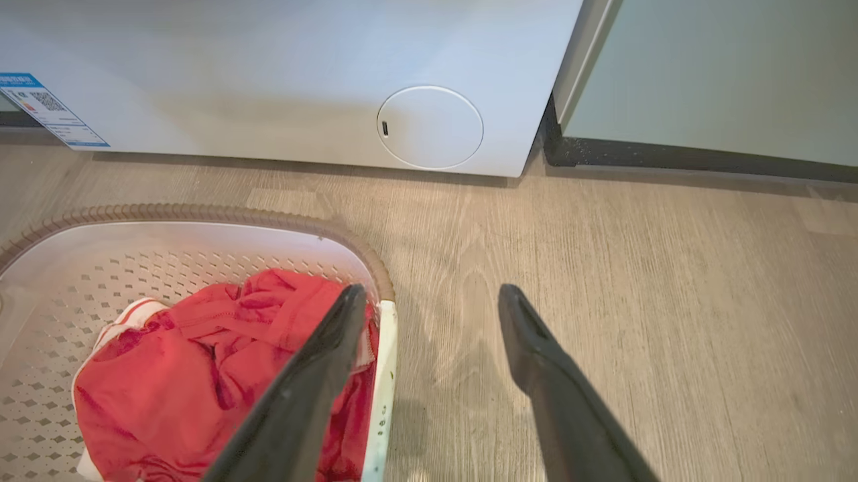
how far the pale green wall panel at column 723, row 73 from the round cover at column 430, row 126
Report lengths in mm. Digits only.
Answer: 263
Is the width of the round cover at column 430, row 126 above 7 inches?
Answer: No.
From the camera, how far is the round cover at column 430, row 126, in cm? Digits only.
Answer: 33.9
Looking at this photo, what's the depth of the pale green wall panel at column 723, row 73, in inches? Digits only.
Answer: 10.8
